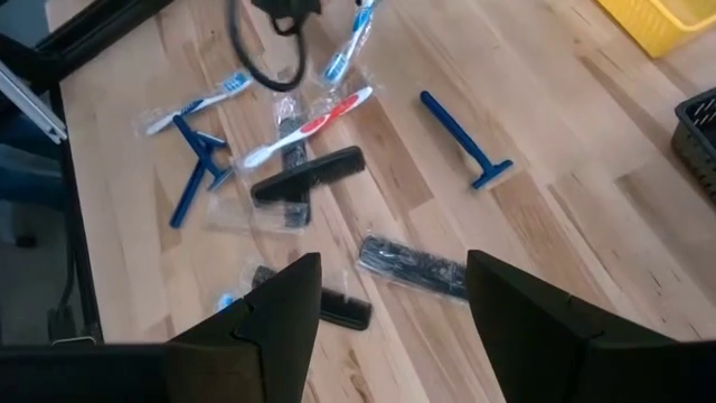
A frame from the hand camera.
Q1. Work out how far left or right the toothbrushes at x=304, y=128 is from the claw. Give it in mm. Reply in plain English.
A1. The horizontal offset in the image from the tool tip to the toothbrushes at x=304, y=128 is 75 mm to the left.

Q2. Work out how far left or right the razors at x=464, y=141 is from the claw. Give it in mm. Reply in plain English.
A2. The horizontal offset in the image from the tool tip to the razors at x=464, y=141 is 82 mm to the right.

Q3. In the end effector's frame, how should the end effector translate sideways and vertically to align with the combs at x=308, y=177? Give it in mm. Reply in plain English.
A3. The in-plane displacement from the gripper axis to the combs at x=308, y=177 amounts to 70 mm to the left and 54 mm down.

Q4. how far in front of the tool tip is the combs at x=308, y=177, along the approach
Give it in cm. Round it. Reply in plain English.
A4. The axial distance from the jaws to the combs at x=308, y=177 is 27 cm.

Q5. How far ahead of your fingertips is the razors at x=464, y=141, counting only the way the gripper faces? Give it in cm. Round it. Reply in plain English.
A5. Measured along the approach axis, the fingertips are short of the razors at x=464, y=141 by 24 cm.

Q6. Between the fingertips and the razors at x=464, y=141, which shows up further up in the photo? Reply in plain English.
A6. The razors at x=464, y=141 is further up in the photo.

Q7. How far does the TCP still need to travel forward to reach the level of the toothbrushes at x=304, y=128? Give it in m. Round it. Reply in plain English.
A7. The remaining forward travel before the fingers are even with the toothbrushes at x=304, y=128 is 0.30 m.

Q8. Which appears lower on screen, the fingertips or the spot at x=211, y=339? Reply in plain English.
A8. In the image, the spot at x=211, y=339 appears lower than the fingertips.

